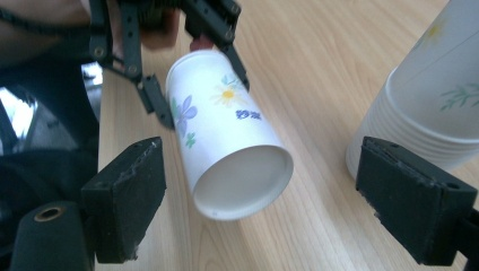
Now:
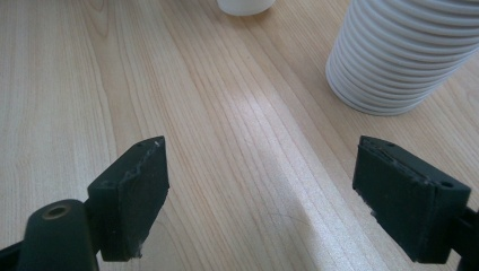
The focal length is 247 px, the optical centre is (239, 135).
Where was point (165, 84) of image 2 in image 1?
hidden
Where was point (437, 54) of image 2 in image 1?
hidden
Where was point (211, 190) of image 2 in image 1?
[255, 243]
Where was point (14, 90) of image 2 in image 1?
[118, 149]
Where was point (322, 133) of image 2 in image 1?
[339, 207]
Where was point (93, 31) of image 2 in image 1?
hidden
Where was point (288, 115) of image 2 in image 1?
[314, 190]
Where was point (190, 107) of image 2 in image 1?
hidden
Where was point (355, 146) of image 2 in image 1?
[363, 220]
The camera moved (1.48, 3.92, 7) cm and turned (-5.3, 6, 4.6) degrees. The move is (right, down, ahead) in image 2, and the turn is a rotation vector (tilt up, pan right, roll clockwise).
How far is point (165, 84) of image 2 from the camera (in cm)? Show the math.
In image 1: hidden, so can't triangulate
Depth by eye ~ 19.2 cm
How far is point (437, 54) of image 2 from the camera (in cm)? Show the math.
In image 1: hidden, so can't triangulate
Depth by eye ~ 12.2 cm
